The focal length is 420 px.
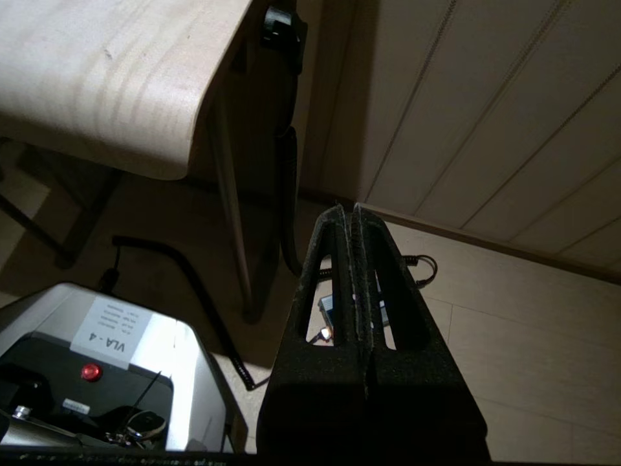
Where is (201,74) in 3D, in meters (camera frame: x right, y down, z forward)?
(-0.075, -0.109, 0.286)

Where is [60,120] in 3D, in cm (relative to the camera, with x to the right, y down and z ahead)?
(-16.5, -7.5, 27.4)

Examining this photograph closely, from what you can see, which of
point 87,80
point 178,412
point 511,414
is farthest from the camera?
point 511,414

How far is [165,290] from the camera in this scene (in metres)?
1.044

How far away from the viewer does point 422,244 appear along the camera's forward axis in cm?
115.7

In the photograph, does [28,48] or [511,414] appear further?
[511,414]

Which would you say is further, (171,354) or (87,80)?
(171,354)

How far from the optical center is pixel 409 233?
45.63 inches

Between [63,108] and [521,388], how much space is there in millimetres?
1117

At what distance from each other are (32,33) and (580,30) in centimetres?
65.0

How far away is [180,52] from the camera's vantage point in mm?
291

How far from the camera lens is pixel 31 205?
1.093 metres

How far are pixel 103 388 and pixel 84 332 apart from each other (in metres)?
0.103

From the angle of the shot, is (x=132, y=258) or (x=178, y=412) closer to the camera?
(x=178, y=412)

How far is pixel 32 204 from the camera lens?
1.094 metres

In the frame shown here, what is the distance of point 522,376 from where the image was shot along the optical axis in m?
1.031

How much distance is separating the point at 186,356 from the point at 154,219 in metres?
0.528

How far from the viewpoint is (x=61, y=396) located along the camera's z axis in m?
0.694

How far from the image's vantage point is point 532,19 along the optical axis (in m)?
0.572

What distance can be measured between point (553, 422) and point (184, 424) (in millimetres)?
869

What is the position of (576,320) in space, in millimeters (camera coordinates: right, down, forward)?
(710, 232, 1092)

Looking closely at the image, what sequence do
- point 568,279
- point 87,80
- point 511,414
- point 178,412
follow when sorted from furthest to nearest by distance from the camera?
point 568,279
point 511,414
point 178,412
point 87,80

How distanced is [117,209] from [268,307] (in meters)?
0.491
